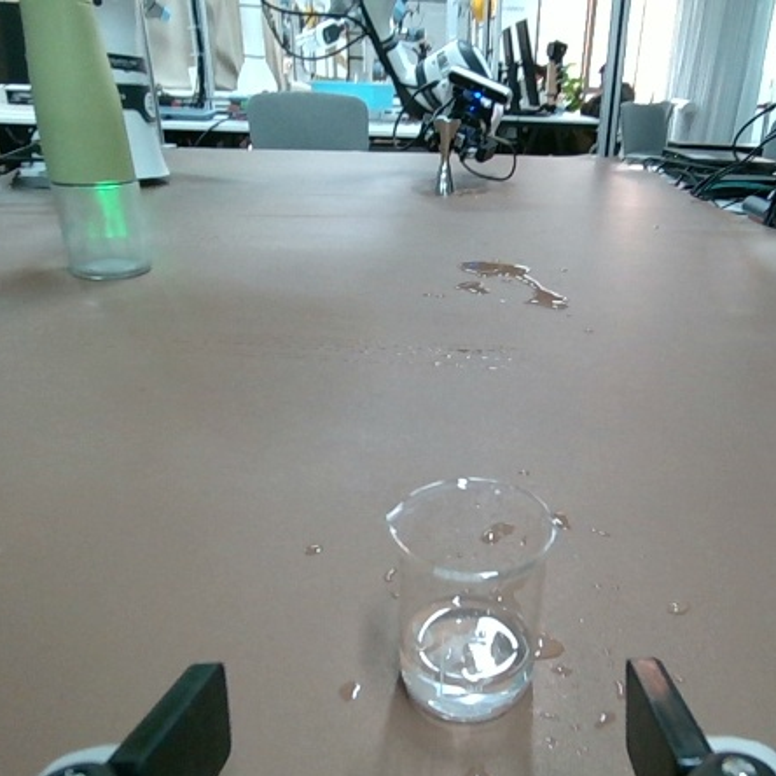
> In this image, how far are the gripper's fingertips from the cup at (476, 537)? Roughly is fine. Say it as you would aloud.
Thirteen centimetres
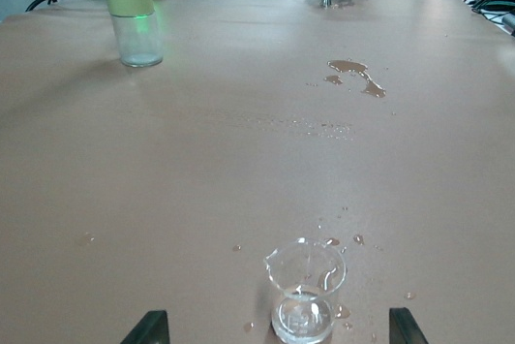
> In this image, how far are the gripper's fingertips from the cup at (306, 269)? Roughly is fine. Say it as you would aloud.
Fifteen centimetres
